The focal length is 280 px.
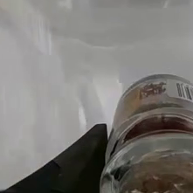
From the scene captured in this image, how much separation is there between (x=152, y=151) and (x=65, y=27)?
0.238 m

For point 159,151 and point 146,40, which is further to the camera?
point 146,40

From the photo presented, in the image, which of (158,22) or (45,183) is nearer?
(45,183)

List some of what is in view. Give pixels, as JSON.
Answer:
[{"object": "tiny brownish glass jar", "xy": [166, 158]}]

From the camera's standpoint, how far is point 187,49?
0.287 metres

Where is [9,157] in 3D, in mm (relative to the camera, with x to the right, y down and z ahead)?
(-80, 57, 282)

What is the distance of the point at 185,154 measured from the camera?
0.077m

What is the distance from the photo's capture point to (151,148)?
81 millimetres

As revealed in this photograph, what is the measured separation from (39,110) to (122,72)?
3.49 inches

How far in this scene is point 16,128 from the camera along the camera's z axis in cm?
28.5

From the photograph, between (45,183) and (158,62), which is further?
(158,62)

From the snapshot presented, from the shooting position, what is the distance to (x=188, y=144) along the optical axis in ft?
0.260

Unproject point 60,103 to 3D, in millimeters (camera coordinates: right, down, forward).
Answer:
(-33, 7, 286)

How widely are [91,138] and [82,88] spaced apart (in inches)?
7.67

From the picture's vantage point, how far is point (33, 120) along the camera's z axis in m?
0.285

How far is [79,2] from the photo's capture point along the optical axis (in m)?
0.300

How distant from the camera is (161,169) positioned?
0.076 meters

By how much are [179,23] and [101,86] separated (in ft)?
0.353
